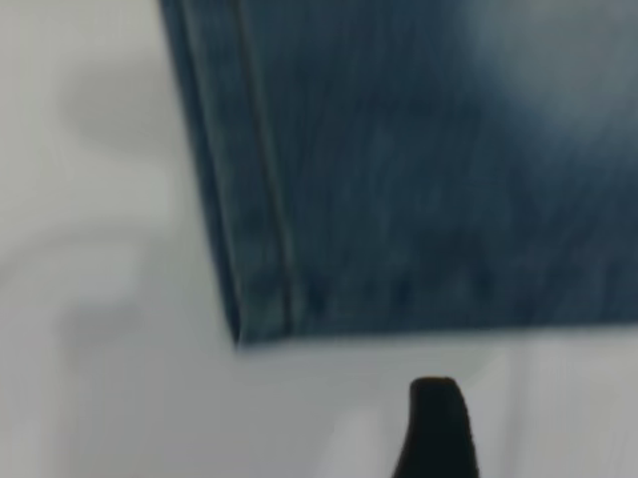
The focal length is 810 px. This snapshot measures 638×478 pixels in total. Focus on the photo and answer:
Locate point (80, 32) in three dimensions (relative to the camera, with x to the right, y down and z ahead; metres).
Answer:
(-0.065, -0.056, 0.226)

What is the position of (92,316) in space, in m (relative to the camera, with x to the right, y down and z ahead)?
(-0.067, 0.023, 0.243)

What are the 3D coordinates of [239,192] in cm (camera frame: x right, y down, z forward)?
(-2.3, -1.4, 24.0)

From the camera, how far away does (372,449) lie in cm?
25.8

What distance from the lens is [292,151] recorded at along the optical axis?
0.24 metres

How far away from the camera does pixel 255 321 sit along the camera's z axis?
0.24 m

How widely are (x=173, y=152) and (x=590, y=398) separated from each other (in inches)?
6.10

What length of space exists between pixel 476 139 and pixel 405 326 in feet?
0.20

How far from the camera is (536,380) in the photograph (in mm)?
263

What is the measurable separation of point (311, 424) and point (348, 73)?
0.11 meters

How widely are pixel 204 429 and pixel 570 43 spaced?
6.39 inches

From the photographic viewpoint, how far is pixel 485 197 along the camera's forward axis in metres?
0.25

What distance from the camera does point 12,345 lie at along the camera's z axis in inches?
9.49

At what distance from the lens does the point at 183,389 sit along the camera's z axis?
249 mm

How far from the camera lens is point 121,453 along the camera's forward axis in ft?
0.81

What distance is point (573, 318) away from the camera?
0.837ft
